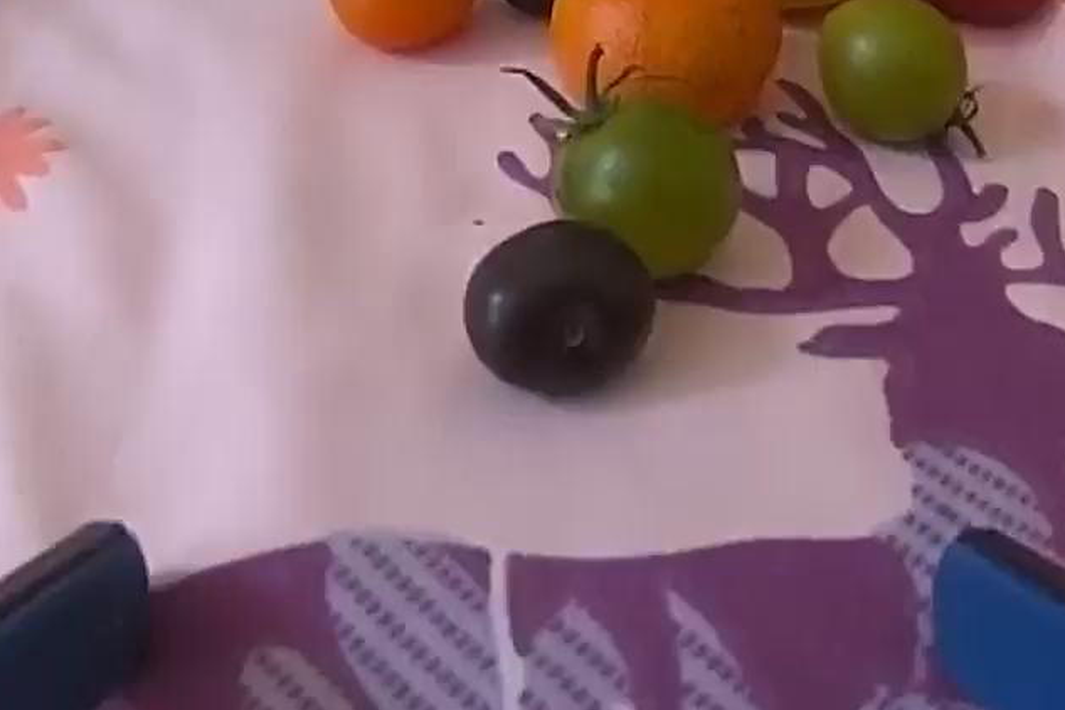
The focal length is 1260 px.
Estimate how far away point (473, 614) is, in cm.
14.7
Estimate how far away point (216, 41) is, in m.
0.244
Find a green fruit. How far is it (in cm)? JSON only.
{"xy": [885, 47], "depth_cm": 21.3}
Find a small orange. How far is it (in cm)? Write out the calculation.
Position in the image: (662, 9)
Edge pixels: (555, 0), (779, 40)
Size in pixels = √((779 − 555)² + (40 − 0)²) = 228 px
Real size ≈ 3.9 cm
Distance = focal length × real size / size in pixels = 1260 × 3.9 / 228 = 21.6 cm
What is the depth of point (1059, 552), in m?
0.154
